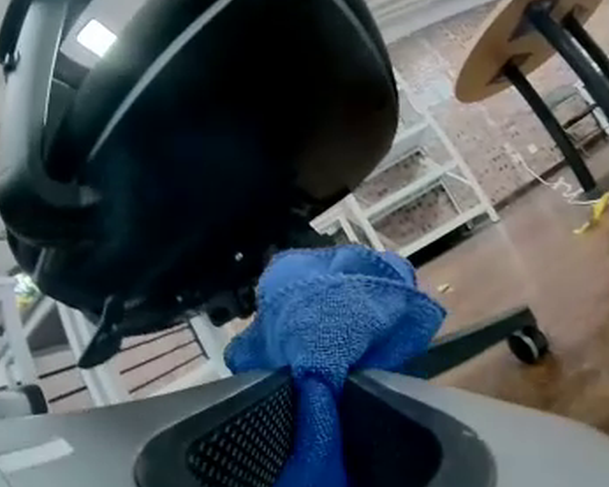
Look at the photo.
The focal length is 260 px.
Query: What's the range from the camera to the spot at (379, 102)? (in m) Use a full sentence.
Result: From the viewpoint of this photo, the spot at (379, 102) is 0.250 m away.
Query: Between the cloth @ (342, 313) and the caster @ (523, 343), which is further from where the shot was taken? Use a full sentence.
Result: Comparing the caster @ (523, 343) with the cloth @ (342, 313), the object at greater depth is the caster.
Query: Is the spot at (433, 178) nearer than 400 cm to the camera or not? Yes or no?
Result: yes
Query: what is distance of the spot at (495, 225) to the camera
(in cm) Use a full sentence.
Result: The spot at (495, 225) sits 170.9 cm from the camera.
